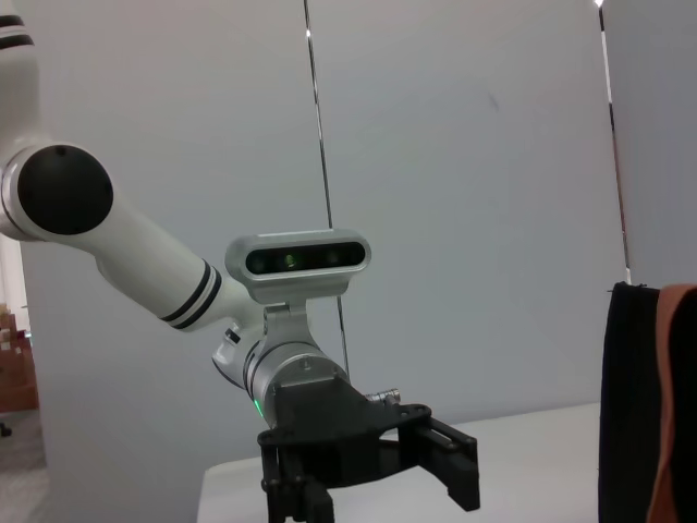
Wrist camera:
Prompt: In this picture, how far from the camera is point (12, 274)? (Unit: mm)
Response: Point (12, 274) sits about 3402mm away.

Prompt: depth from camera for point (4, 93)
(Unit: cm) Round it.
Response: 42cm from the camera.

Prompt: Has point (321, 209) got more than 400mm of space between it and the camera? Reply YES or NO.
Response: YES

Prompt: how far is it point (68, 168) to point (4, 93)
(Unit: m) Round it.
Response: Best guess: 0.06m.

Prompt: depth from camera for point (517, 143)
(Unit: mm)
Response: It's 913mm away.

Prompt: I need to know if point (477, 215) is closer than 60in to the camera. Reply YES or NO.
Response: YES

